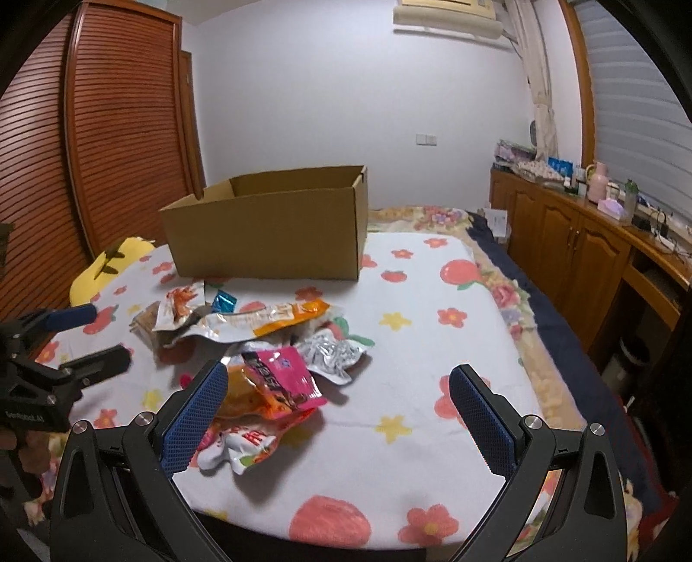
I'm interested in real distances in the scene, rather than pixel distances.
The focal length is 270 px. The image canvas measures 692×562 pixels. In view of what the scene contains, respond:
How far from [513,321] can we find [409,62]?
2002 mm

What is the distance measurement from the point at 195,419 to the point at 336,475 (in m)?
0.113

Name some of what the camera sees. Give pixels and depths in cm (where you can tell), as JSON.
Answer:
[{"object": "long orange-and-white packet", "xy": [277, 318], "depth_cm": 24.3}, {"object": "open cardboard box", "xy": [268, 229], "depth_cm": 32.3}, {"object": "flowered sheet", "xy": [433, 311], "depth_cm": 28.0}, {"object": "silver foil packet", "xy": [335, 352], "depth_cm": 21.5}, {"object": "pink packet", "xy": [283, 381], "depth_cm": 18.9}, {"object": "louvred wooden wardrobe", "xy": [108, 130]}]

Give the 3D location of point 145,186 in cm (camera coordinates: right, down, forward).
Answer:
(-82.8, -42.6, 86.3)

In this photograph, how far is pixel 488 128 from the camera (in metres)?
1.645

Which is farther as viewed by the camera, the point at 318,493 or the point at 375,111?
the point at 375,111

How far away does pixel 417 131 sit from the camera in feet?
5.819

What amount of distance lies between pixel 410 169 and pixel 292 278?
1.951 meters

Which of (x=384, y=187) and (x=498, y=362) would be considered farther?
(x=384, y=187)

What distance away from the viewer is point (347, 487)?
13.3 centimetres

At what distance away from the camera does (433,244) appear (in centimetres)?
43.0

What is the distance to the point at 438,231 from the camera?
1.188 m

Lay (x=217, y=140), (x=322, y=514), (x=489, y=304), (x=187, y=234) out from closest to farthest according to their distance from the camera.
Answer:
(x=322, y=514), (x=489, y=304), (x=187, y=234), (x=217, y=140)

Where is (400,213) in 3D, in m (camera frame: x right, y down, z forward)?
(0.324, -0.385, 1.354)

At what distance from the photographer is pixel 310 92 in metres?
1.672

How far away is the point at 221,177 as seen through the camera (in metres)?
2.104

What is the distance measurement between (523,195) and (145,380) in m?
1.978

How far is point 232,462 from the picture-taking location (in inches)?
5.22
